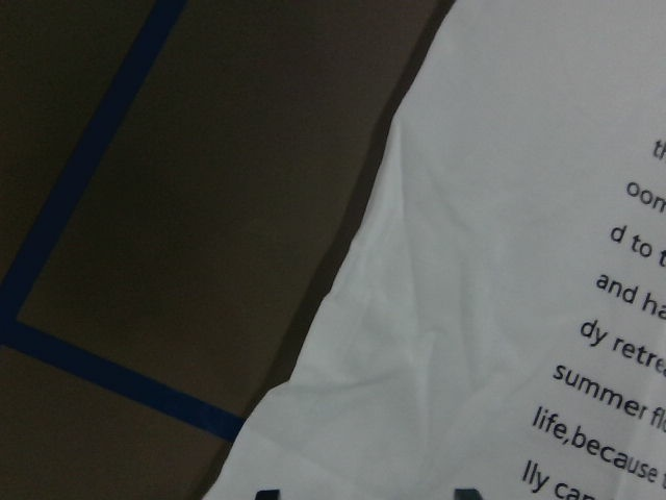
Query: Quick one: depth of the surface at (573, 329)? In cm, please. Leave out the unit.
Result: 20.9
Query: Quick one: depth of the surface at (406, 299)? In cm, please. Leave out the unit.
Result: 19.8
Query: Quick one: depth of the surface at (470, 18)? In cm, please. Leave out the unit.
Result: 20.8
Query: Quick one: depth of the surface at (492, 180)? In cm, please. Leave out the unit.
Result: 20.8
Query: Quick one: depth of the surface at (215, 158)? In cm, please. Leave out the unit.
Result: 19.2
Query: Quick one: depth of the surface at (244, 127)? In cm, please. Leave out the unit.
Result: 19.4
